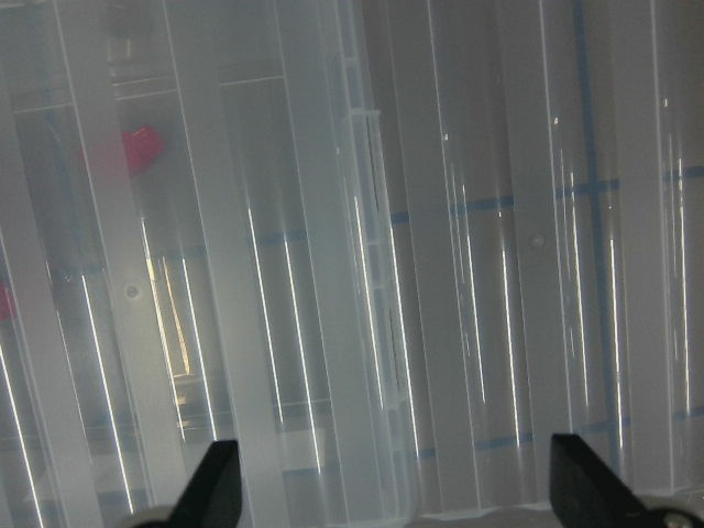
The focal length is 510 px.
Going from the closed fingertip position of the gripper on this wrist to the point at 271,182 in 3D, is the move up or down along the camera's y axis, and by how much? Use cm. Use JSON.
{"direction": "up", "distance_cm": 13.3}

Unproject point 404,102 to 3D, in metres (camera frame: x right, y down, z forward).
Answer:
(0.045, -0.147, 0.465)

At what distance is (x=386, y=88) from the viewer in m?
0.463

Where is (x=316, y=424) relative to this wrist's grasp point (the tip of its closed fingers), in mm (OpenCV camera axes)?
(-49, 101, 346)

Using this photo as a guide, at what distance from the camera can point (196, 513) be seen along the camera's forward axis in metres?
0.111

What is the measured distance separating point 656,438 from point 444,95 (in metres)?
0.402

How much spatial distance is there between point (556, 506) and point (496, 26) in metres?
0.427

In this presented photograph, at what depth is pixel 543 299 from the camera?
0.494 metres

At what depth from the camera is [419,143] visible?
1.544 feet

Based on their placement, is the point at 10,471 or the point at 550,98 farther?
the point at 10,471

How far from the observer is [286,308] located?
0.489 meters

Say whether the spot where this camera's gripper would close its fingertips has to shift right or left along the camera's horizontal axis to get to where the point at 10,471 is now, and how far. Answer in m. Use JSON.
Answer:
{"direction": "left", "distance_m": 0.356}

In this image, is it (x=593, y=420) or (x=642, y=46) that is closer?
(x=642, y=46)

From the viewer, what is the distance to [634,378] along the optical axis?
1.663 feet

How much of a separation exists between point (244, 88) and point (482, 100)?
0.215m

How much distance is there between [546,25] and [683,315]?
12.05 inches

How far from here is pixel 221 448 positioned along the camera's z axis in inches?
5.47

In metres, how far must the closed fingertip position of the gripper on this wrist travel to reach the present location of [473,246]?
0.349

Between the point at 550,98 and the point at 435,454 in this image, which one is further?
the point at 435,454

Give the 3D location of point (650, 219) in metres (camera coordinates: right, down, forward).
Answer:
(0.281, -0.042, 0.484)

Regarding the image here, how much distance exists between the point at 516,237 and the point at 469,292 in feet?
0.224

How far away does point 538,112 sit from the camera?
1.537ft

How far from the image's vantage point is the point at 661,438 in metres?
0.517

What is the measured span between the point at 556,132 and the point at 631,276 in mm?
158

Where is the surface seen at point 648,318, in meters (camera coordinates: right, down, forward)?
(0.287, 0.053, 0.498)
